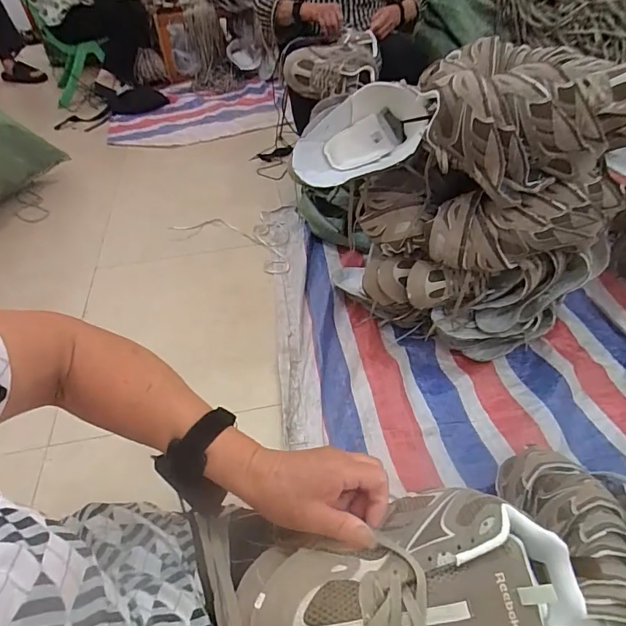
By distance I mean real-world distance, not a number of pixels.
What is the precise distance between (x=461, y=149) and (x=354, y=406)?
0.53 metres

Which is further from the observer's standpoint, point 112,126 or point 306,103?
point 112,126

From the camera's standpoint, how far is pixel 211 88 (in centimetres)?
236.4

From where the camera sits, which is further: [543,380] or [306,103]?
[306,103]

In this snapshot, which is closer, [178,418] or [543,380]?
[178,418]

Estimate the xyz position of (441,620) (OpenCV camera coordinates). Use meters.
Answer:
(0.090, 0.215, 0.293)

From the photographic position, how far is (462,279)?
0.89 m

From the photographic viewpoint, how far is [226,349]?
3.614ft

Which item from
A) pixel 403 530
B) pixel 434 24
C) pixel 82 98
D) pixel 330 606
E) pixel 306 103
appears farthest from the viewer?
pixel 82 98

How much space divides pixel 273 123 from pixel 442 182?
1382mm

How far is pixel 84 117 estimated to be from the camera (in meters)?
2.12

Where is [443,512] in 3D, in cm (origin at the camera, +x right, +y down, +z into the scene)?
(10.7, 16.5, 34.8)

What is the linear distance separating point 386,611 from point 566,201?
749 mm

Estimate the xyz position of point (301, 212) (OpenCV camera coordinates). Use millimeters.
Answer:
(-36, -323, 1391)

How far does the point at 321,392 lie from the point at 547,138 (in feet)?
2.06

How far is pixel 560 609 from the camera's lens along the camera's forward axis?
0.33 m

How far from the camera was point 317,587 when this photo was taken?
0.31m

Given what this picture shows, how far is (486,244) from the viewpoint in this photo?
31.41 inches

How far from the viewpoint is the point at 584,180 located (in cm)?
79.6

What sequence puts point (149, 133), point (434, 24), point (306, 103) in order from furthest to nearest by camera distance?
point (149, 133) > point (434, 24) > point (306, 103)

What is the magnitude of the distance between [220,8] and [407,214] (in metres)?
2.03

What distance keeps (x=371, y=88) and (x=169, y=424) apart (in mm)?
689

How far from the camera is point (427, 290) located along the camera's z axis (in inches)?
34.76
